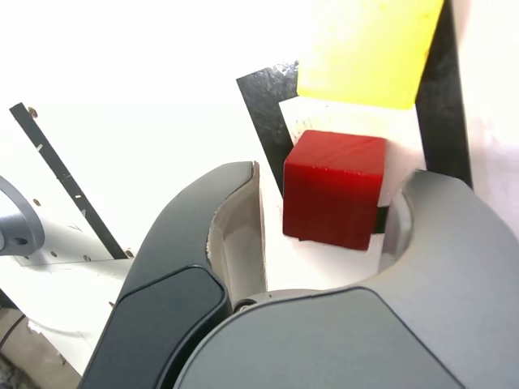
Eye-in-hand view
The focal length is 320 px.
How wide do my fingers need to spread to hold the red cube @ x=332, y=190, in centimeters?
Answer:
Around 3.9 centimeters, I'd say.
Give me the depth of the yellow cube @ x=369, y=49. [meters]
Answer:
It's about 0.104 meters away.
